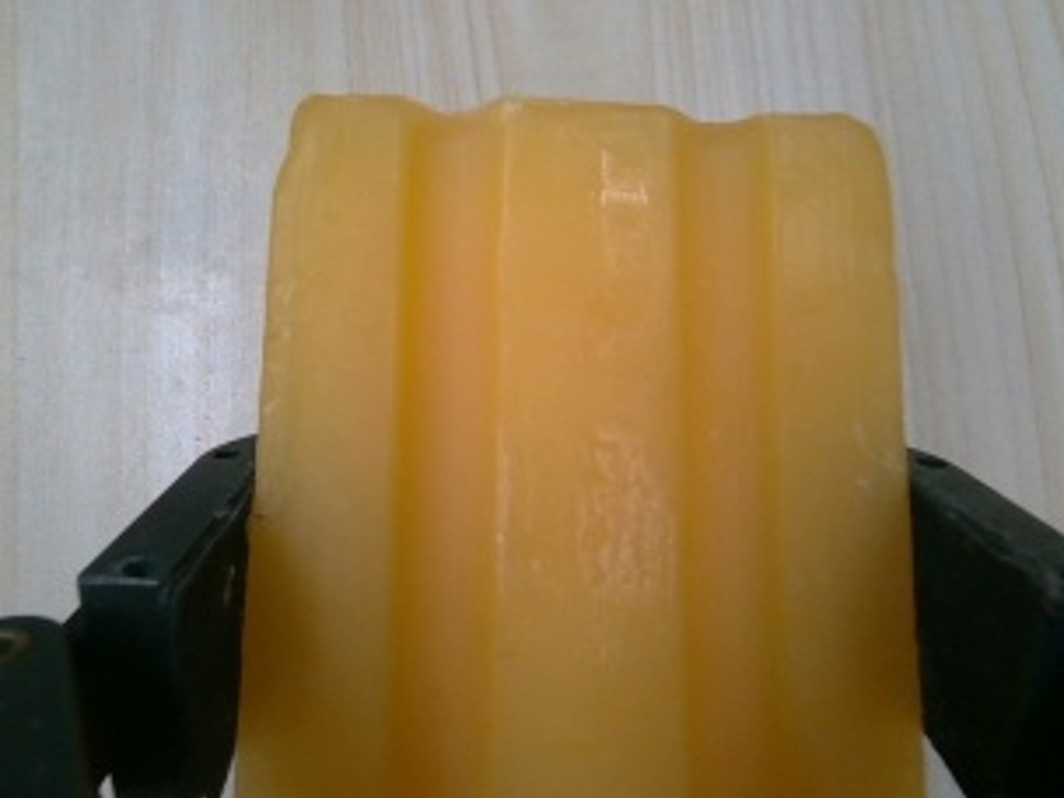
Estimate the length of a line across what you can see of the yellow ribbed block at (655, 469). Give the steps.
True size ≈ 6.5 cm
Opposite edges: (260, 469), (904, 469)
Apparent size = 904 − 260 = 644 px
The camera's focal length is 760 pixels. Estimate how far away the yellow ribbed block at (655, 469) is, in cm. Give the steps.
Depth = focal length × true size ÷ apparent size = 760 × 6.5 ÷ 644 = 7.7 cm
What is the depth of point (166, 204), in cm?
18.5
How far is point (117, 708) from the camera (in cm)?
6.6
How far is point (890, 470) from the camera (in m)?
0.077
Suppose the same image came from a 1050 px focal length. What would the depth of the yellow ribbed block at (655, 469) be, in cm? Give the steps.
Depth = focal length × true size ÷ apparent size = 1050 × 6.5 ÷ 644 = 10.6 cm
